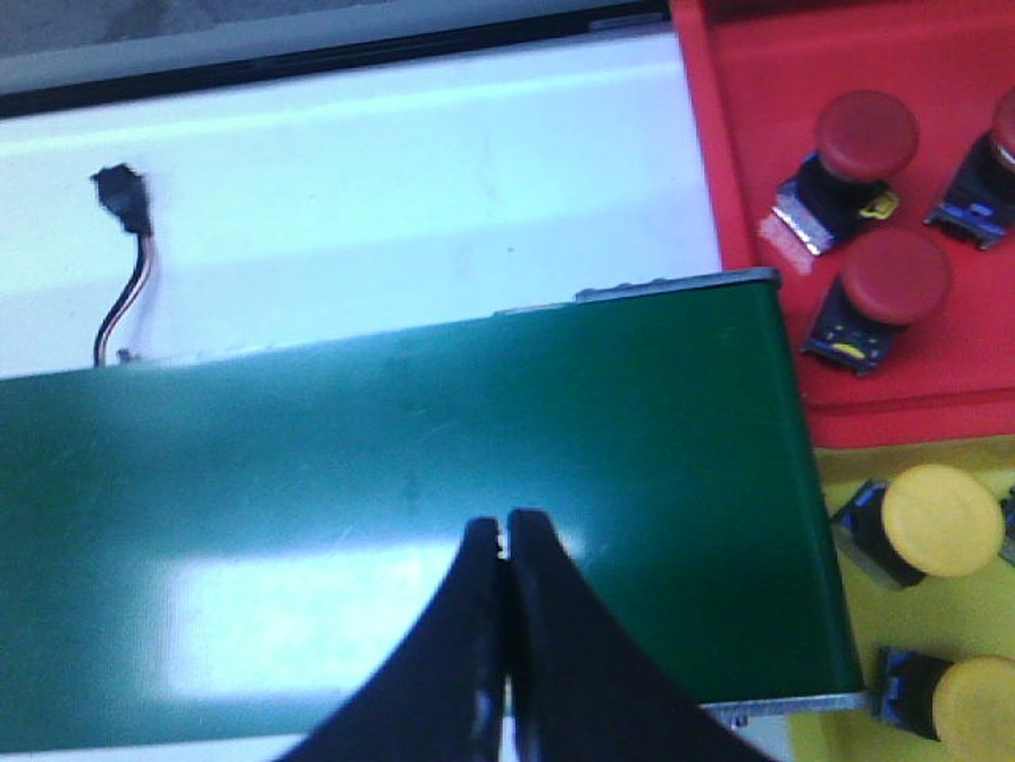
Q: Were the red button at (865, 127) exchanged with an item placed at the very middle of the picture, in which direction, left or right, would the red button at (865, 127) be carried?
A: left
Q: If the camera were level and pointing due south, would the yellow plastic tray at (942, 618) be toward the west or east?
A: west
